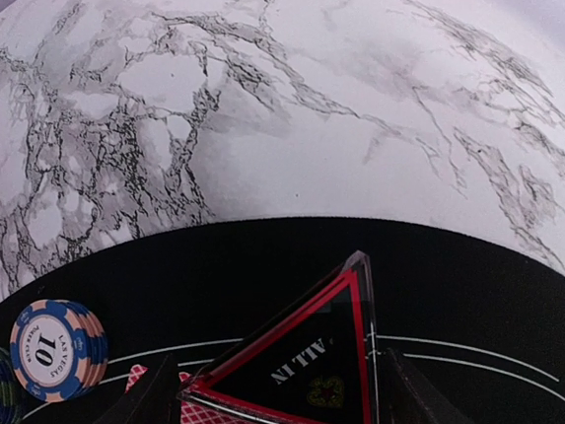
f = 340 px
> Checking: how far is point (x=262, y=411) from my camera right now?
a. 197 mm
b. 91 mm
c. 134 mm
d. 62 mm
b.
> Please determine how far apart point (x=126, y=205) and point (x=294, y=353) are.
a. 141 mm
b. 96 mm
b.
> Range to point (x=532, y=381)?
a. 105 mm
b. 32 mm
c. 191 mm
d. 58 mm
a.
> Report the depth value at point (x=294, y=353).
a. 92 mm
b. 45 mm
a.
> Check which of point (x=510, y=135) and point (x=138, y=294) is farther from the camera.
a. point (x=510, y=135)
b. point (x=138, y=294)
a.
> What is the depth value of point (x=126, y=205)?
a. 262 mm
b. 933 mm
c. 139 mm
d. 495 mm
c.
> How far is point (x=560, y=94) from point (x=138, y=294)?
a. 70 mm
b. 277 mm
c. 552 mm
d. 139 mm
b.
